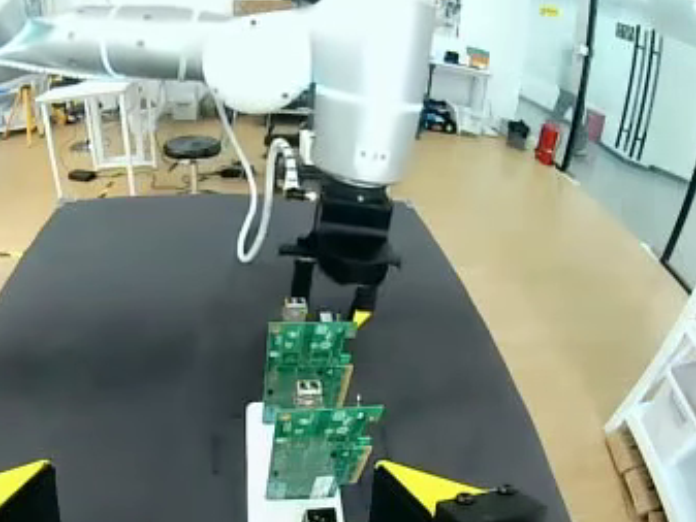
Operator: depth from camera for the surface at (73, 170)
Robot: Roughly 261.2 centimetres.
